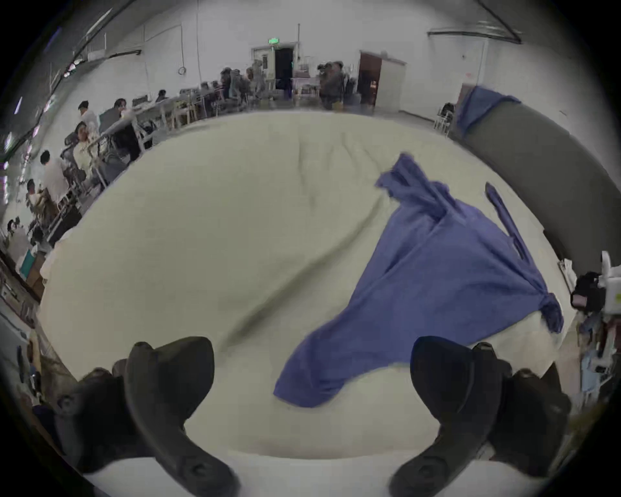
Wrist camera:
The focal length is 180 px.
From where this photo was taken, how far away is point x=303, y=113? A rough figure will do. 87 cm
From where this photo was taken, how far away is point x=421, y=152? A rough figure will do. 58 cm
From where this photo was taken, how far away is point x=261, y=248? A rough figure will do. 25 cm
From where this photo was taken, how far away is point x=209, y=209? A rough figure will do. 31 cm
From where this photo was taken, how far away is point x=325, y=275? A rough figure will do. 23 cm
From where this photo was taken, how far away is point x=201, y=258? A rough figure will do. 24 cm
